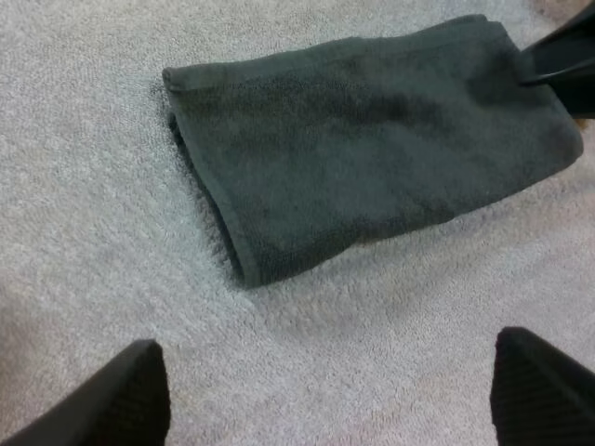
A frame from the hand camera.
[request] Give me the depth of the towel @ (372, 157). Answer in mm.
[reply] 378 millimetres.
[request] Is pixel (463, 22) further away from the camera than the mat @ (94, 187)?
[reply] Yep.
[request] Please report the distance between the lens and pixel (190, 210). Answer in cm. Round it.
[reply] 33 centimetres.
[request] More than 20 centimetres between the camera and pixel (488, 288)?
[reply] Yep.
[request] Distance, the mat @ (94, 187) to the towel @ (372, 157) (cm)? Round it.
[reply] 17 centimetres.
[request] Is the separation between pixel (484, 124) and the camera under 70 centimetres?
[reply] Yep.
